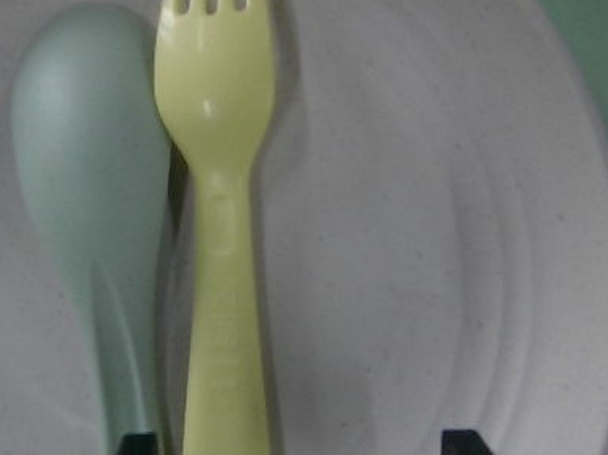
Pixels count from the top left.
**Question:** How much is the distance from the off-white plate at (x=445, y=218) to the pale-yellow fork at (x=217, y=218)?
(A) 5.2 centimeters (B) 7.5 centimeters
**Answer:** A

**Question:** Please tell me the depth of the off-white plate at (x=445, y=218) as seen from the camera.
(A) 4.4 centimeters (B) 16.9 centimeters (C) 6.9 centimeters (D) 10.8 centimeters
**Answer:** B

**Question:** Estimate, in the real 3D scene, the distance from the spot at pixel (x=489, y=29) to the grey-green spoon at (x=85, y=171).
(A) 5.2 centimeters (B) 9.0 centimeters
**Answer:** B

**Question:** What is the depth value of the pale-yellow fork at (x=217, y=218)?
(A) 16.0 centimeters (B) 34.4 centimeters (C) 73.8 centimeters
**Answer:** A

**Question:** what's the real distance the spot at pixel (x=355, y=94) to the spot at pixel (x=343, y=245)
(A) 6.0 centimeters (B) 3.5 centimeters (C) 2.0 centimeters
**Answer:** B

**Question:** What's the distance between the spot at pixel (x=195, y=149) and the spot at pixel (x=457, y=438)?
(A) 32.3 centimeters (B) 16.2 centimeters (C) 8.1 centimeters (D) 64.6 centimeters
**Answer:** C

**Question:** distance from camera to the grey-green spoon at (x=85, y=171)?
(A) 3.2 centimeters (B) 1.4 centimeters (C) 15.2 centimeters (D) 6.9 centimeters
**Answer:** C

